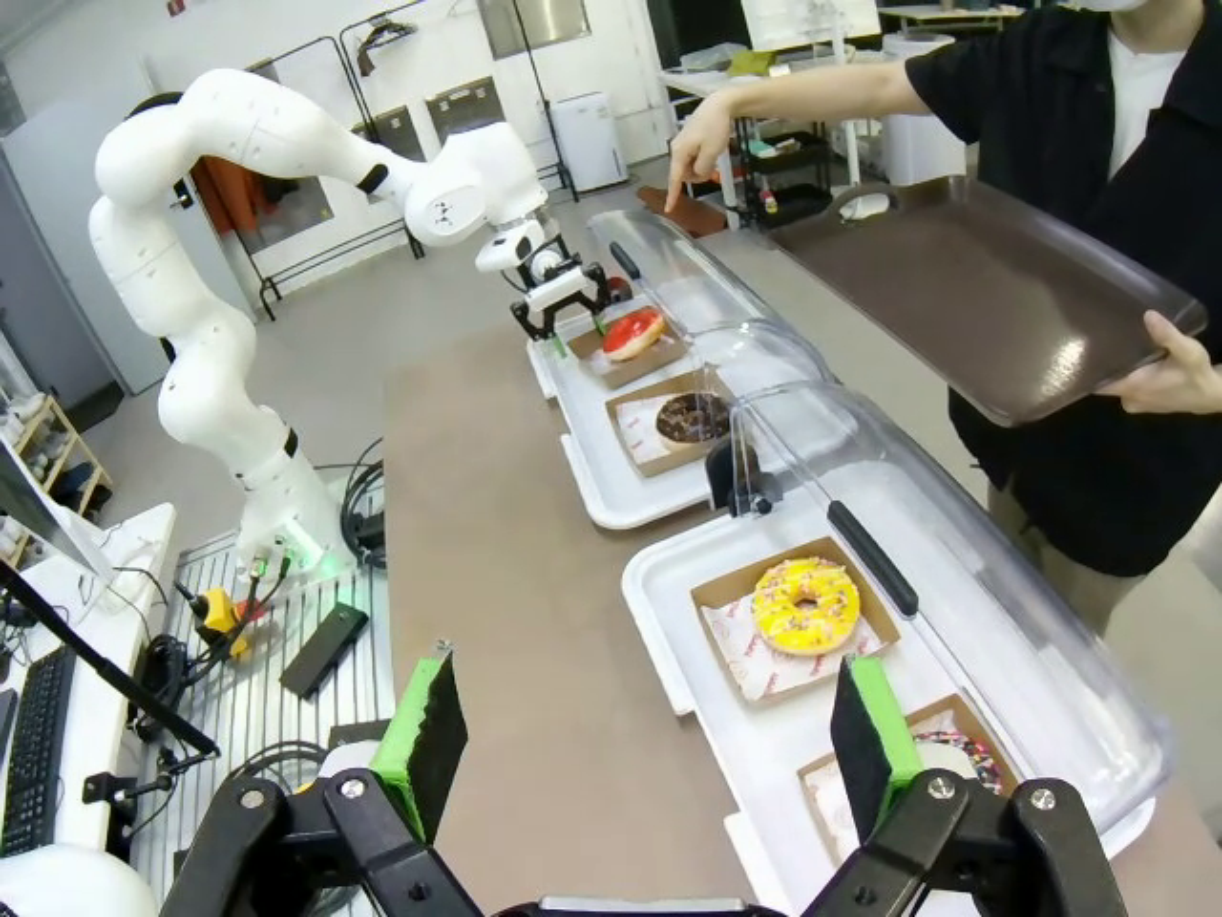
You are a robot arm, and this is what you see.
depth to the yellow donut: 555 millimeters
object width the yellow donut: 91 millimeters
